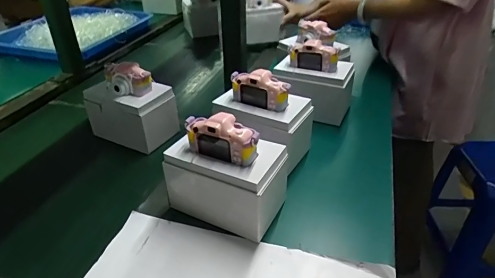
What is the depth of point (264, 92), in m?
0.545
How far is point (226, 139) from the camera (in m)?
0.440
